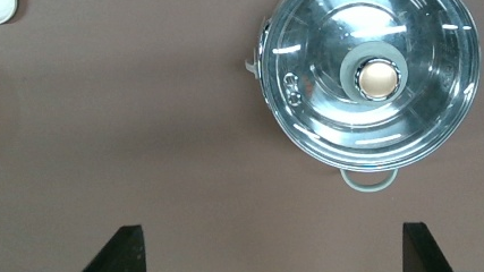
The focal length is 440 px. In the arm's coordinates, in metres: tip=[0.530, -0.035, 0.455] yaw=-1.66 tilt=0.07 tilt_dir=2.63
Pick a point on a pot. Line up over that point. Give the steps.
Pot: pixel (364, 65)
Where the gripper would land: (300, 61)
Error right in the image: about 0.067 m
Error up in the image: about 0.016 m
Image right, in the arm's axes = (cos(yaw), sin(yaw)) = (cos(-1.66), sin(-1.66)) = (-0.089, -0.996)
Image up, in the arm's axes = (-sin(yaw), cos(yaw)) = (0.996, -0.089)
Move = error right * image right + error up * image up = 0.067 * (-0.089, -0.996) + 0.016 * (0.996, -0.089) = (0.010, -0.068) m
Goal = tip + move = (0.530, -0.035) + (0.010, -0.068) = (0.540, -0.103) m
Distance to move = sqrt(0.010^2 + (-0.068)^2) = 0.069 m
Already lined up (within 0.02 m)? 0.069 >= 0.02, so no
